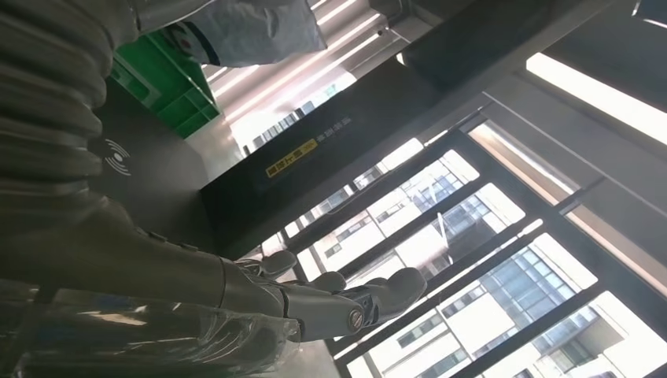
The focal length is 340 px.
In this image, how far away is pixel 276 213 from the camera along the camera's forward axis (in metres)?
0.464

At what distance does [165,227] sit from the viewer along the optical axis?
38.6 cm

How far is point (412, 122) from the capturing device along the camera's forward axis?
1.478 feet
